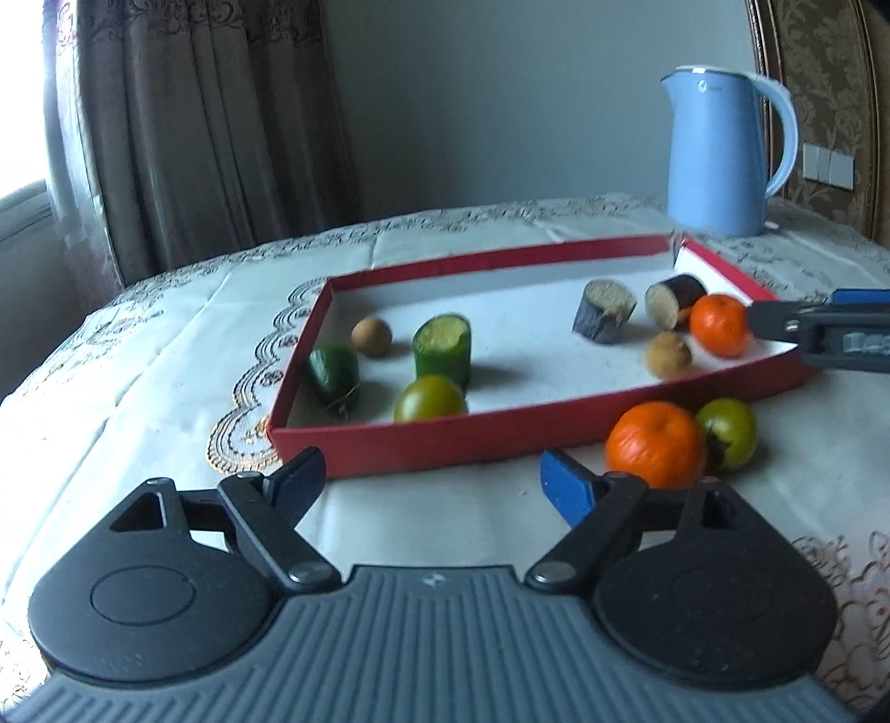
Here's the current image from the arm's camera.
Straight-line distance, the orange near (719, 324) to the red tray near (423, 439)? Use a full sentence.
Measured point to point, the orange and the red tray are 19.2 cm apart.

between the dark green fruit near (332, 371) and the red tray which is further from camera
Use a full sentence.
Given the dark green fruit near (332, 371) and the red tray, the farther one from the lens is the dark green fruit.

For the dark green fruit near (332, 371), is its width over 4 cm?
no

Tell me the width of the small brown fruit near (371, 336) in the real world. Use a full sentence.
The small brown fruit near (371, 336) is approximately 2.7 cm in width.

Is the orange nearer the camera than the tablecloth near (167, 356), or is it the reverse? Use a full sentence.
Comparing how far the orange and the tablecloth are from the camera, the nearer is the orange.

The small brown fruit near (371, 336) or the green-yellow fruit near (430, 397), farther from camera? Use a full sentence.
Seen from the camera, of the small brown fruit near (371, 336) and the green-yellow fruit near (430, 397) the further one is the small brown fruit.

